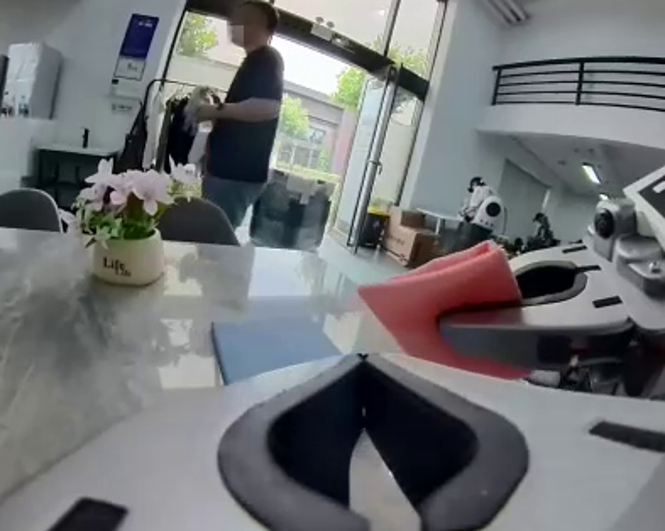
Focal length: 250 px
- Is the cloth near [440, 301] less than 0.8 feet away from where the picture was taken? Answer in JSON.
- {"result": true}
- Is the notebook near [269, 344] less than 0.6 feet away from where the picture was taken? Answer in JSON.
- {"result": false}
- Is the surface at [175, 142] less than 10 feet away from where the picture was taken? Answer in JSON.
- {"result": true}
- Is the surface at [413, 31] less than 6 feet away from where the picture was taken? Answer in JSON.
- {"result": false}
